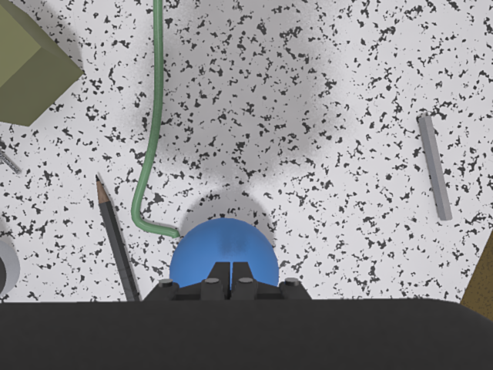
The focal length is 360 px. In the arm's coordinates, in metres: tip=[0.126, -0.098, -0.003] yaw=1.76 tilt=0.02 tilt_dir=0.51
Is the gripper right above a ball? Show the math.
Ball: at (223, 248)
Going straight down, the gripper lands at: (232, 262)
Gap right in the image ~ -0.006 m
Gap up in the image ~ 0.006 m
Image right, in the arm's axes = (cos(yaw), sin(yaw)) = (cos(1.76), sin(1.76)) = (-0.188, 0.982)
Image up, in the arm's axes = (-sin(yaw), cos(yaw)) = (-0.982, -0.188)
Move = gap right * image right + gap up * image up = -0.006 * (-0.188, 0.982) + 0.006 * (-0.982, -0.188) = (-0.005, -0.007) m
Target = tip + move = (0.126, -0.098) + (-0.005, -0.007) = (0.121, -0.105) m
Distance to move = sqrt((-0.005)**2 + (-0.007)**2) = 0.009 m
Lined up (within 0.02 m)? 0.009 < 0.02, so yes
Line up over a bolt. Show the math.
Bolt: at (9, 163)
Going straight down, the gripper lands at: (232, 262)
Gap right in the image ~ -0.153 m
Gap up in the image ~ 0.053 m
Image right, in the arm's axes = (cos(yaw), sin(yaw)) = (cos(1.76), sin(1.76)) = (-0.188, 0.982)
Image up, in the arm's axes = (-sin(yaw), cos(yaw)) = (-0.982, -0.188)
Move = gap right * image right + gap up * image up = -0.153 * (-0.188, 0.982) + 0.053 * (-0.982, -0.188) = (-0.023, -0.160) m
Target = tip + move = (0.126, -0.098) + (-0.023, -0.160) = (0.103, -0.258) m
Distance to move = sqrt((-0.023)**2 + (-0.160)**2) = 0.162 m
Lined up already (within 0.02 m)? 0.162 >= 0.02, so no
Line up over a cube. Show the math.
Cube: at (29, 68)
Going straight down, the gripper lands at: (232, 262)
Gap right in the image ~ -0.112 m
Gap up in the image ~ 0.105 m
Image right, in the arm's axes = (cos(yaw), sin(yaw)) = (cos(1.76), sin(1.76)) = (-0.188, 0.982)
Image up, in the arm's axes = (-sin(yaw), cos(yaw)) = (-0.982, -0.188)
Move = gap right * image right + gap up * image up = -0.112 * (-0.188, 0.982) + 0.105 * (-0.982, -0.188) = (-0.082, -0.130) m
Target = tip + move = (0.126, -0.098) + (-0.082, -0.130) = (0.044, -0.228) m
Distance to move = sqrt((-0.082)**2 + (-0.130)**2) = 0.154 m
Lined up already (within 0.02 m)? 0.154 >= 0.02, so no
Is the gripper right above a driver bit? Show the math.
Driver bit: at (435, 168)
Going straight down, the gripper lands at: (232, 262)
Gap right in the image ~ 0.138 m
Gap up in the image ~ 0.049 m
Image right, in the arm's axes = (cos(yaw), sin(yaw)) = (cos(1.76), sin(1.76)) = (-0.188, 0.982)
Image up, in the arm's axes = (-sin(yaw), cos(yaw)) = (-0.982, -0.188)
Move = gap right * image right + gap up * image up = 0.138 * (-0.188, 0.982) + 0.049 * (-0.982, -0.188) = (-0.074, 0.126) m
Target = tip + move = (0.126, -0.098) + (-0.074, 0.126) = (0.052, 0.028) m
Distance to move = sqrt((-0.074)**2 + 0.126**2) = 0.146 m
Lined up (within 0.02 m)? 0.146 >= 0.02, so no
